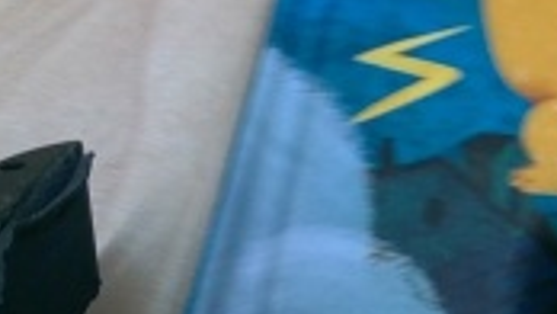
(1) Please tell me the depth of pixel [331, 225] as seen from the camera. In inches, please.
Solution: 4.0 in
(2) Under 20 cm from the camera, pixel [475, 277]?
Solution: Yes
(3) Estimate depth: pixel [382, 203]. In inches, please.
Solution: 4.1 in
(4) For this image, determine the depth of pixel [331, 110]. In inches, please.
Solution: 4.4 in
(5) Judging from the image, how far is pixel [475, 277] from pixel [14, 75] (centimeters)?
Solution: 8.3 cm
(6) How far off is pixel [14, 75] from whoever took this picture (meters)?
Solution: 0.121 m
